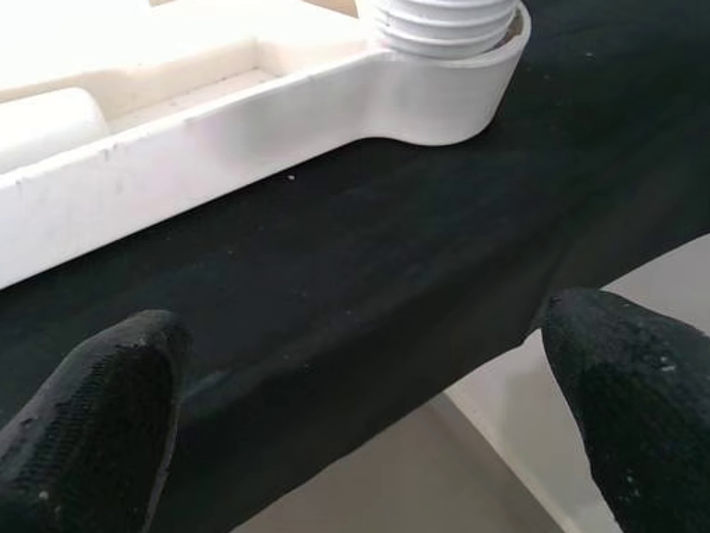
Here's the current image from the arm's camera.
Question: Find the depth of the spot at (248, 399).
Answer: about 170 millimeters

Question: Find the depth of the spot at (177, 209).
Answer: about 196 millimeters

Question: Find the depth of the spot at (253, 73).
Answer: about 242 millimeters

